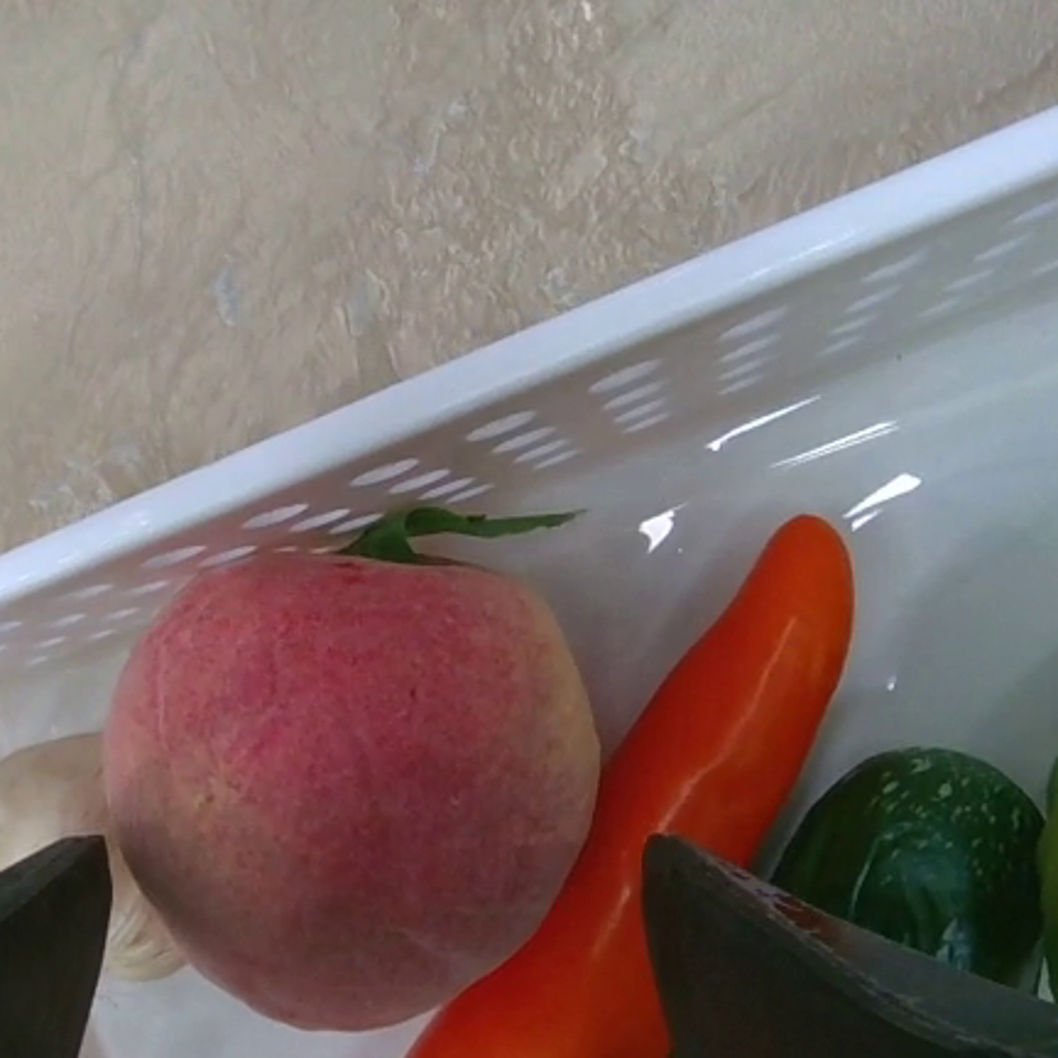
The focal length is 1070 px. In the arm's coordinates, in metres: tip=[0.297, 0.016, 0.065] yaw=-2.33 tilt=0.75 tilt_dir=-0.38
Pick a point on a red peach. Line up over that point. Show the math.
Red peach: pixel (344, 809)
Where the gripper would land: (366, 863)
Offset right in the image ≈ 0.002 m
Offset up in the image ≈ 0.011 m
Image right, in the arm's axes = (cos(yaw), sin(yaw)) = (cos(-2.33), sin(-2.33)) = (-0.688, -0.725)
Image up, in the arm's axes = (-sin(yaw), cos(yaw)) = (0.725, -0.688)
Move = offset right · image right + offset up · image up = 0.002 · (-0.688, -0.725) + 0.011 · (0.725, -0.688) = (0.007, -0.009) m
Target = tip + move = (0.297, 0.016) + (0.007, -0.009) = (0.304, 0.007) m
Distance to move = √(0.007² + (-0.009)²) = 0.011 m
Lined up to begin with (within 0.02 m)? 0.011 < 0.02, so yes
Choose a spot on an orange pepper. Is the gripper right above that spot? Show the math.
Orange pepper: pixel (699, 782)
Where the gripper would land: (366, 863)
Offset right in the image ≈ 0.043 m
Offset up in the image ≈ 0.009 m
Image right, in the arm's axes = (cos(yaw), sin(yaw)) = (cos(-2.33), sin(-2.33)) = (-0.688, -0.725)
Image up, in the arm's axes = (-sin(yaw), cos(yaw)) = (0.725, -0.688)
Move = offset right · image right + offset up · image up = 0.043 · (-0.688, -0.725) + 0.009 · (0.725, -0.688) = (-0.023, -0.037) m
Target = tip + move = (0.297, 0.016) + (-0.023, -0.037) = (0.274, -0.021) m
Distance to move = √((-0.023)² + (-0.037)²) = 0.044 m
Lined up (within 0.02 m)? 0.044 ≥ 0.02, so no
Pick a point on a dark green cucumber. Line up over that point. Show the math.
Dark green cucumber: pixel (919, 833)
Where the gripper would land: (366, 863)
Offset right in the image ≈ 0.072 m
Offset up in the image ≈ 0.004 m
Image right, in the arm's axes = (cos(yaw), sin(yaw)) = (cos(-2.33), sin(-2.33)) = (-0.688, -0.725)
Image up, in the arm's axes = (-sin(yaw), cos(yaw)) = (0.725, -0.688)
Move = offset right · image right + offset up · image up = 0.072 · (-0.688, -0.725) + 0.004 · (0.725, -0.688) = (-0.047, -0.055) m
Target = tip + move = (0.297, 0.016) + (-0.047, -0.055) = (0.250, -0.039) m
Distance to move = √((-0.047)² + (-0.055)²) = 0.072 m
Lined up to begin with (within 0.02 m)? 0.072 ≥ 0.02, so no
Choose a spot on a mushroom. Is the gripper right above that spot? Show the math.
Mushroom: pixel (40, 797)
Where the gripper would land: (366, 863)
Offset right in the image ≈ -0.059 m
Offset up in the image ≈ 0.003 m
Image right, in the arm's axes = (cos(yaw), sin(yaw)) = (cos(-2.33), sin(-2.33)) = (-0.688, -0.725)
Image up, in the arm's axes = (-sin(yaw), cos(yaw)) = (0.725, -0.688)
Move = offset right · image right + offset up · image up = -0.059 · (-0.688, -0.725) + 0.003 · (0.725, -0.688) = (0.043, 0.041) m
Target = tip + move = (0.297, 0.016) + (0.043, 0.041) = (0.340, 0.057) m
Distance to move = √(0.043² + 0.041²) = 0.059 m
Lined up (within 0.02 m)? 0.059 ≥ 0.02, so no
